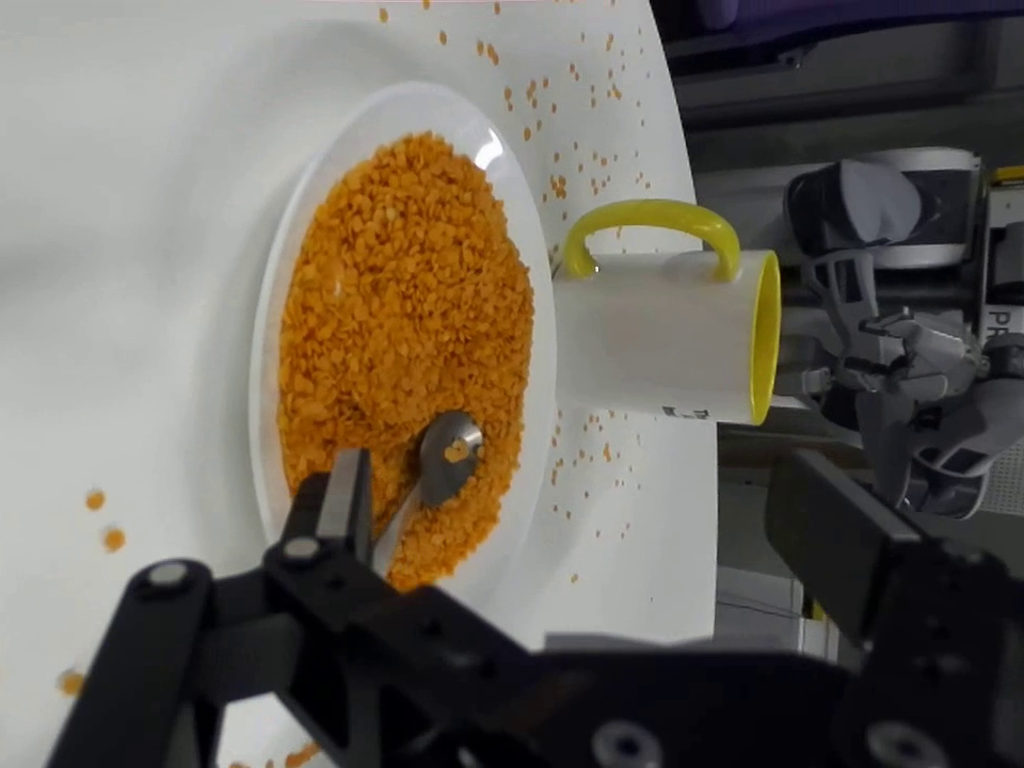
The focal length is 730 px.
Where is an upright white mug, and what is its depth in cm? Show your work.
Position in the image: (657, 331)
Edges: (657, 412), (678, 202)
Span in the image = √((678 − 657)² + (412 − 202)²) = 211 px
Physical span ≈ 9.8 cm
Depth = focal length × physical span ÷ span in the image = 730 × 9.8 ÷ 211 = 33.9 cm
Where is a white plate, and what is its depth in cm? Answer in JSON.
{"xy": [267, 373], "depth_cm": 17.6}
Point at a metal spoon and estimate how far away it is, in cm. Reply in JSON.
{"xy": [451, 452], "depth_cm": 25.0}
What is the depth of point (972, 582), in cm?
10.2
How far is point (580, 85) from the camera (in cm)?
38.1
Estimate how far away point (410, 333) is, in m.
0.240
